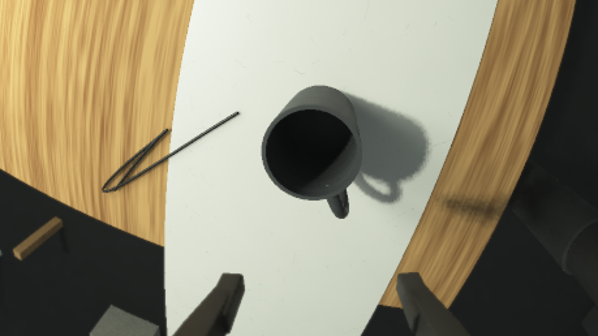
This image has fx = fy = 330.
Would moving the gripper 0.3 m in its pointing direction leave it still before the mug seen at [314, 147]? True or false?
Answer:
False.
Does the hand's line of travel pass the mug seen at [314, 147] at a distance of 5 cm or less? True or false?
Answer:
True.
